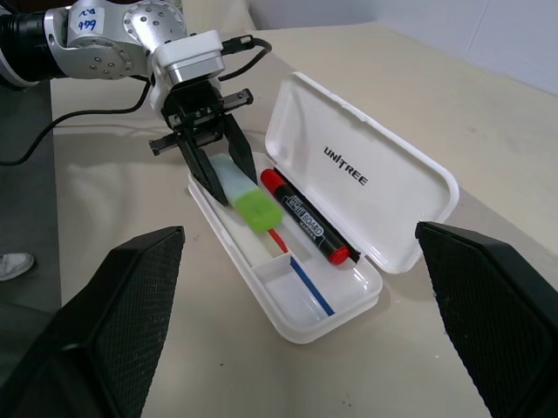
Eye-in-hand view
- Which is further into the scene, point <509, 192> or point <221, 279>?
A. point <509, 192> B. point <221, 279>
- A
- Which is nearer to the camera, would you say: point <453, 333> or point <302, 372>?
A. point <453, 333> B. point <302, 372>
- A
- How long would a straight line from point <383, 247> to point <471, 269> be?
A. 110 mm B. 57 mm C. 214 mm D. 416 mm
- C
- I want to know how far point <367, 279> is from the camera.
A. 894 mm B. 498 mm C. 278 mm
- C
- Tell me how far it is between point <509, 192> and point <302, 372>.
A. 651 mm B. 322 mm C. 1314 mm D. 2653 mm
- B
